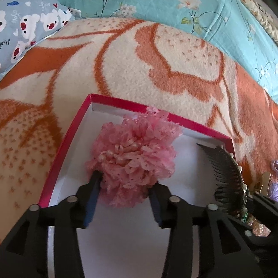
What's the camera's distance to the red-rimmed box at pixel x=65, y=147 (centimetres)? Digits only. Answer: 11.0
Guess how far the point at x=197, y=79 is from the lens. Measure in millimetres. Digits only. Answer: 246
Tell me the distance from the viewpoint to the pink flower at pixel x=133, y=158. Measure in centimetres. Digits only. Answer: 9.9
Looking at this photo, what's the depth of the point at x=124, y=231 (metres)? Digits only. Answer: 0.103
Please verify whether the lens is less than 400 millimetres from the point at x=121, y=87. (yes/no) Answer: Yes
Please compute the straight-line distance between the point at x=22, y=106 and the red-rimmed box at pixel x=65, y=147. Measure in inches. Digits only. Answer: 4.9
